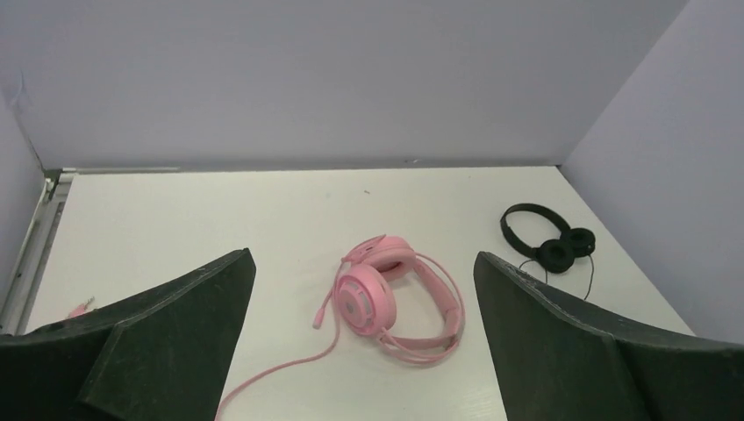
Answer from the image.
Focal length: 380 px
the pink headphones at (383, 258) camera range (cm)	57.9
TCP lateral offset to the pink headphones at (383, 258) (cm)	1.2 to the right
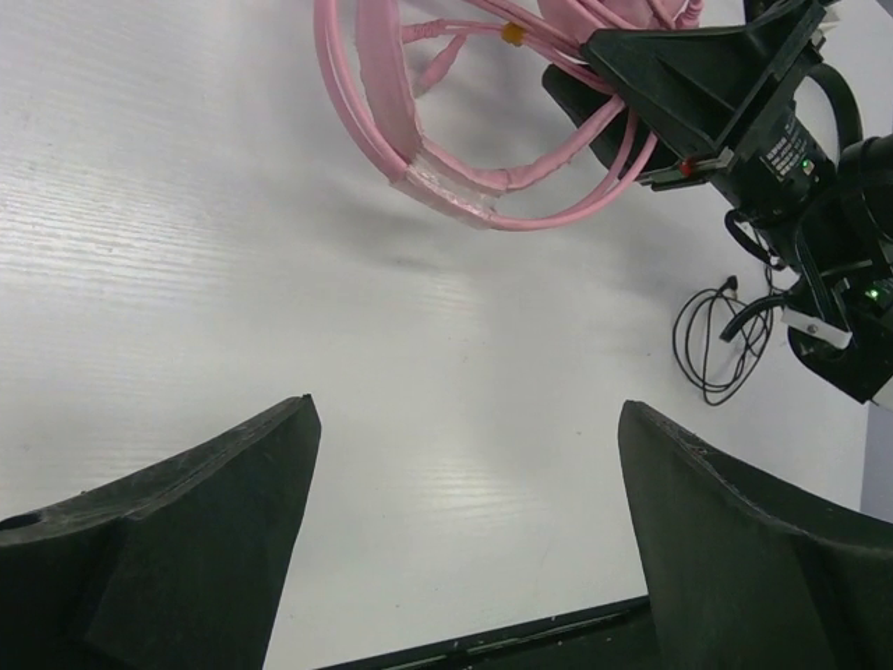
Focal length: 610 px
the padded pink headphones camera range (cm)	28.1
TCP lateral offset to the padded pink headphones (cm)	1.2 to the left
